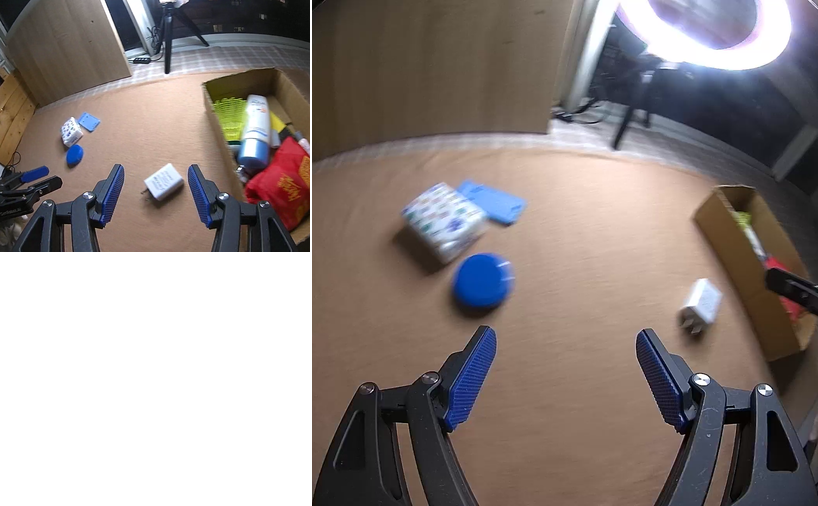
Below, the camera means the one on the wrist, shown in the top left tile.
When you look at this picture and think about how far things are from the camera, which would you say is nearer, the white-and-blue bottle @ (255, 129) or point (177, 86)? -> The white-and-blue bottle @ (255, 129).
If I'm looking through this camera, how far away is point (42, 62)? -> Roughly 16.0 inches.
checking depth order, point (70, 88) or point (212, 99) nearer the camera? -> Point (212, 99).
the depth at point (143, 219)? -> Roughly 7.3 inches.
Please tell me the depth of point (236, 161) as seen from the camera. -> Roughly 7.3 inches.
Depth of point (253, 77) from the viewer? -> Roughly 8.2 inches.
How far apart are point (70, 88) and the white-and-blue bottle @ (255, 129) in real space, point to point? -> Roughly 23.2 inches.
